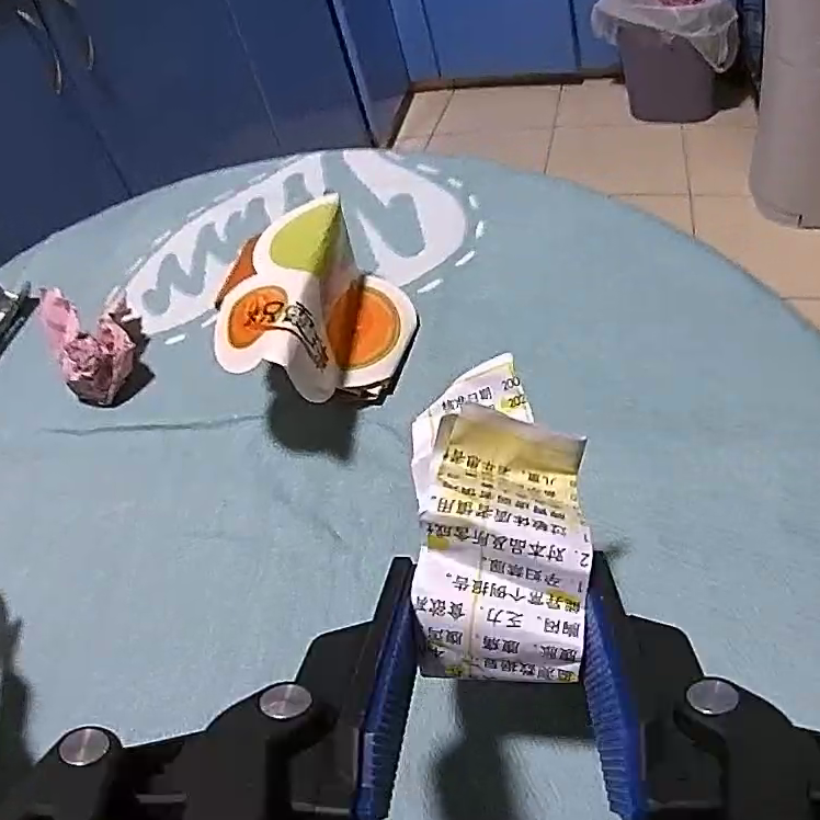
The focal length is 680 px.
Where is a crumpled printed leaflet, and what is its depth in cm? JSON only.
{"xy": [499, 536], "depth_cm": 11.1}
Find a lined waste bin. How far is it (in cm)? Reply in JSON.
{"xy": [669, 43], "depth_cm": 124.9}
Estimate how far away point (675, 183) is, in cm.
125.0
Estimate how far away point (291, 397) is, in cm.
20.3
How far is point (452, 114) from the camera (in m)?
1.60
